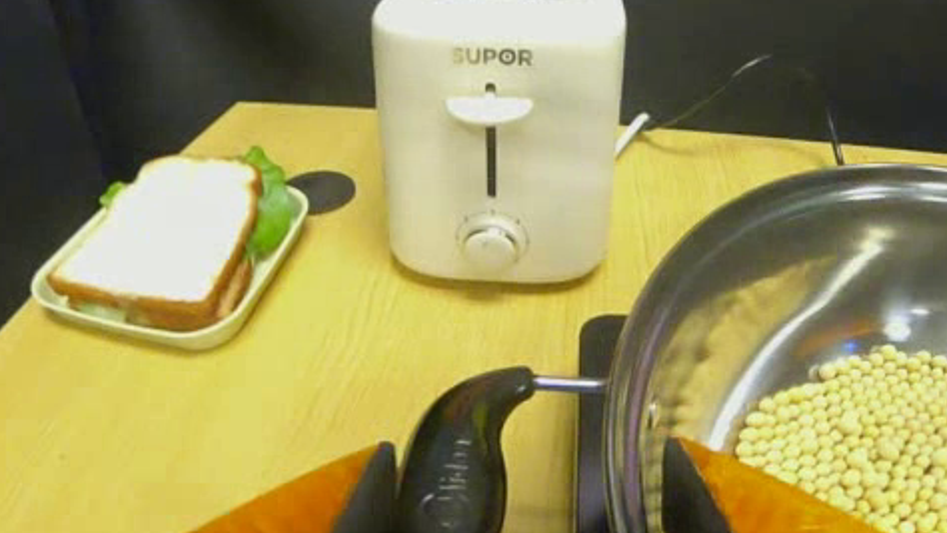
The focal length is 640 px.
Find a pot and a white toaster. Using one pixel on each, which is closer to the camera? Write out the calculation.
Pot: pixel (918, 256), depth ≈ 23.0 cm
White toaster: pixel (500, 26), depth ≈ 26.0 cm
Comparison: 23.0 < 26.0
Answer: pot
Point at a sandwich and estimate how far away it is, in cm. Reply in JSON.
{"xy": [154, 272], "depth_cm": 26.2}
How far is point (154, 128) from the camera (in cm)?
58.4
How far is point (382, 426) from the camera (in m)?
0.238
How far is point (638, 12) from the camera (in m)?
0.547
